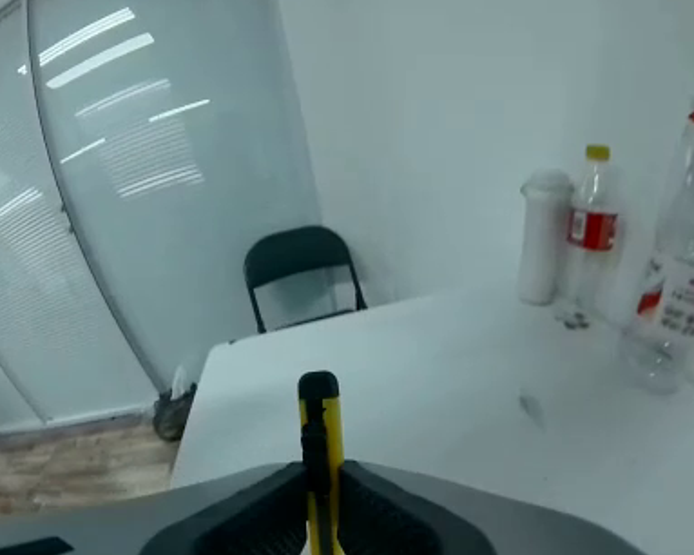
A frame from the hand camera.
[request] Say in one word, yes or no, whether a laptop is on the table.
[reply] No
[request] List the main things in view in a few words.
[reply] Table, folding chair, bottles, white cylinder, yellow-and-black tool, gripper
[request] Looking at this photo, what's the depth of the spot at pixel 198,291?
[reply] 46.9 in
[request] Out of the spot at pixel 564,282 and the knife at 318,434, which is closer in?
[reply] The knife at 318,434
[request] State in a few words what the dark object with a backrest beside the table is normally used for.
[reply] Sitting on
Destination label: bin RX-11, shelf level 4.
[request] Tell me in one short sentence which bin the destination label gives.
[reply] The destination label gives bin RX-11.
